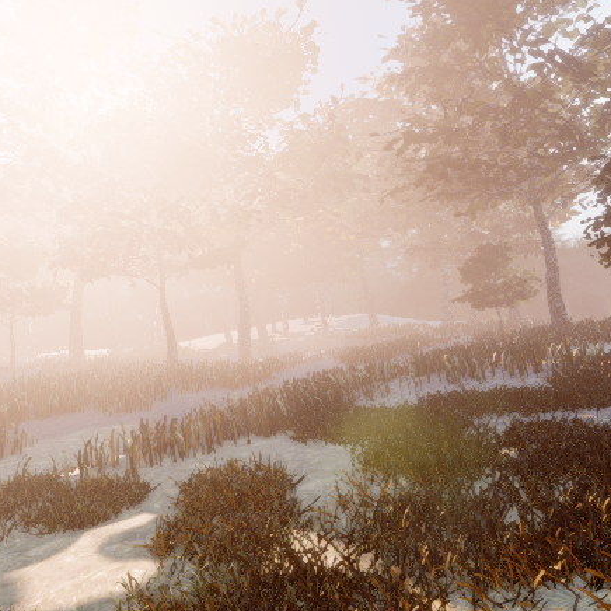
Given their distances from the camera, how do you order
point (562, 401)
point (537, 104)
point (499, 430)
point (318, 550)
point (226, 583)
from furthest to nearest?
point (537, 104)
point (562, 401)
point (499, 430)
point (318, 550)
point (226, 583)

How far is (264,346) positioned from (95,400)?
34467mm

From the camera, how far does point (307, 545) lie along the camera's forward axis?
6801mm

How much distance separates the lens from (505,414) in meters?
13.3

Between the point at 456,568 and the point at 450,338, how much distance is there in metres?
40.0

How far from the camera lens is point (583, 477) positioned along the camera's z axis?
7239 mm

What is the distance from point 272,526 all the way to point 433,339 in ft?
133

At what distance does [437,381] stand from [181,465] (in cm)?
1260

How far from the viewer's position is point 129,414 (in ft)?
78.9

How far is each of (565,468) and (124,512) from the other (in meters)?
8.26

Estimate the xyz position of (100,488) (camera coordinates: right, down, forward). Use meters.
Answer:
(-4.90, 4.31, 10.43)

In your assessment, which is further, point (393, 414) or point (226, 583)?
point (393, 414)

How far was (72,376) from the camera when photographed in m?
31.1

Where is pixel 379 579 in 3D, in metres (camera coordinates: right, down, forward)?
(0.79, 3.07, 5.39)

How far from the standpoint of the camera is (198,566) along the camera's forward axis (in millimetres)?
6096

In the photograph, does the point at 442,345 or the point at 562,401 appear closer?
the point at 562,401

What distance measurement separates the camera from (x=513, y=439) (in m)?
10.1

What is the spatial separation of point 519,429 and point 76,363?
1676 inches

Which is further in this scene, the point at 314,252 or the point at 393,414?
the point at 314,252

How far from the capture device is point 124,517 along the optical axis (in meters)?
8.70

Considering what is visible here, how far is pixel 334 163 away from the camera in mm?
45414

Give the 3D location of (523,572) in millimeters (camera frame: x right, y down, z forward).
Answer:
(2442, 3026, 5644)

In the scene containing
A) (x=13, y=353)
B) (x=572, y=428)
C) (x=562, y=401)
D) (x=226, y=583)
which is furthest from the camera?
(x=13, y=353)
